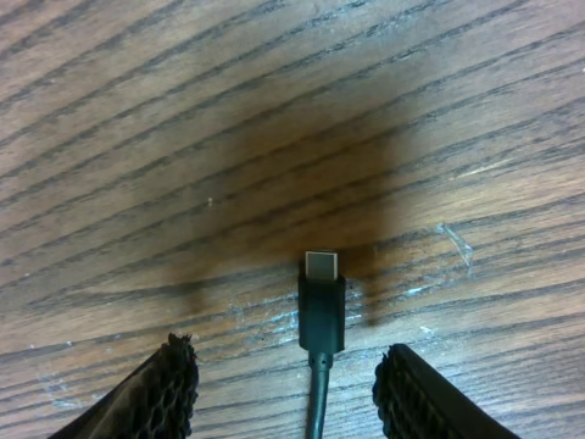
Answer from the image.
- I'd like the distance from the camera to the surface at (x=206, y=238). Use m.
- 0.105m
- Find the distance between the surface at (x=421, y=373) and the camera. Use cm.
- 7.6cm
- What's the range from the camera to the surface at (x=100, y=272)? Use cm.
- 10.9cm
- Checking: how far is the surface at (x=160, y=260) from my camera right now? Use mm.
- 107mm
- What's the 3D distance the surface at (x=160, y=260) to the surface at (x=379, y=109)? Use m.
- 0.069m
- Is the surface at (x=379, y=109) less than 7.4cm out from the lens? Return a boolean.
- false
